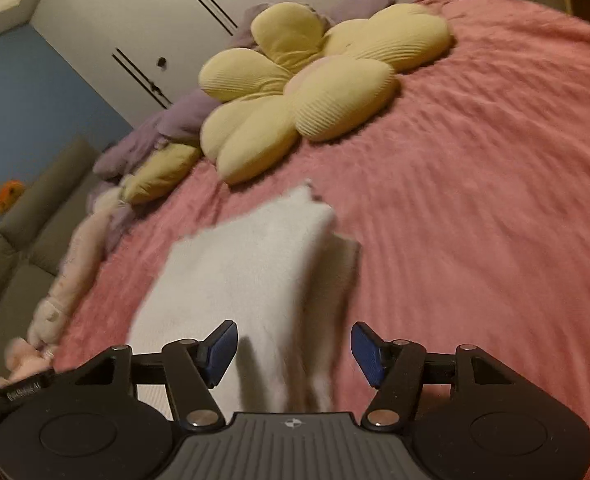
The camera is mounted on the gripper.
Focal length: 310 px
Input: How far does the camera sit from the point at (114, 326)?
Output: 466mm
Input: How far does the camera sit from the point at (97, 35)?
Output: 1572mm
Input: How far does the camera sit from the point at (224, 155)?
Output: 444mm
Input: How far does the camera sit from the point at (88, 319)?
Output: 622mm
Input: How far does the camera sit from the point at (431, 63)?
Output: 328mm
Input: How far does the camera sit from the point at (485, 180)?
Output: 180mm
